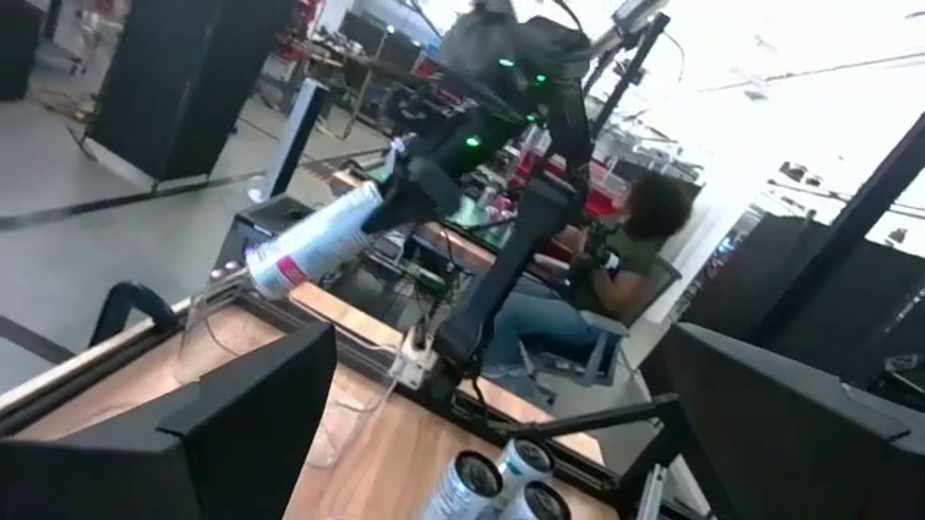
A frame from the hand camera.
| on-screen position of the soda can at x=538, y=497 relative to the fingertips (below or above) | below |
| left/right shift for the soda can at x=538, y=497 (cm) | 6.1 right |
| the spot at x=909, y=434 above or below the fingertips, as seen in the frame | below |
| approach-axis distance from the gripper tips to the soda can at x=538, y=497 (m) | 0.258 |
